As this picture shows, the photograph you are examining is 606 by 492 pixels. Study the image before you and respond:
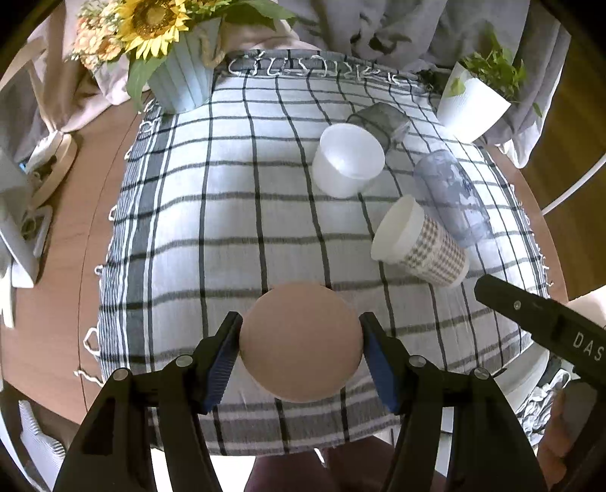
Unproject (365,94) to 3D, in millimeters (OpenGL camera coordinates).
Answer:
(128, 320, -364)

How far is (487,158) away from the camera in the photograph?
0.35 metres

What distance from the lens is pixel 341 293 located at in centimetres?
21.6

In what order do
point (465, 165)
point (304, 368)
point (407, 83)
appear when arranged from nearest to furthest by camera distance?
point (304, 368) → point (465, 165) → point (407, 83)

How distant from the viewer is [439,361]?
0.652 feet

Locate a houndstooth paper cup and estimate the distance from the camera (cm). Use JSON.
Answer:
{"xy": [420, 242], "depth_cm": 17.9}

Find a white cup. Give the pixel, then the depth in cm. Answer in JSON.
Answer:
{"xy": [349, 159], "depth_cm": 20.1}

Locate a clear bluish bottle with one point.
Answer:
(451, 197)

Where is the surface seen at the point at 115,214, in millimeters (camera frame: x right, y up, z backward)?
(-228, 52, -217)

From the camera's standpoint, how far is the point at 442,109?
1.158ft

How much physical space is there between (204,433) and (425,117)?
0.61 m

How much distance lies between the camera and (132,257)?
7.89 inches

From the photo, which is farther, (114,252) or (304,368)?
(114,252)

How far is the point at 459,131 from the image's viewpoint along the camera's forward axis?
0.35 metres

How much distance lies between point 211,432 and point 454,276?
0.27 m

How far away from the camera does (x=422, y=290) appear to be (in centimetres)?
22.6

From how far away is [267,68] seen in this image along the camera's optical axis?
1.129ft

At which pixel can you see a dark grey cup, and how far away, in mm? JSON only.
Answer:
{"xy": [379, 117], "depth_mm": 250}

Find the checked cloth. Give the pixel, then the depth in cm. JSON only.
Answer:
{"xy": [227, 227], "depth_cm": 22.6}

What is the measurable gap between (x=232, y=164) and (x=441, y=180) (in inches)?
9.72

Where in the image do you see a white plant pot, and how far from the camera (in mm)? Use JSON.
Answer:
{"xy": [470, 102], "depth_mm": 275}

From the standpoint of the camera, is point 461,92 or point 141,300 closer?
point 141,300

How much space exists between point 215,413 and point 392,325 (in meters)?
0.19
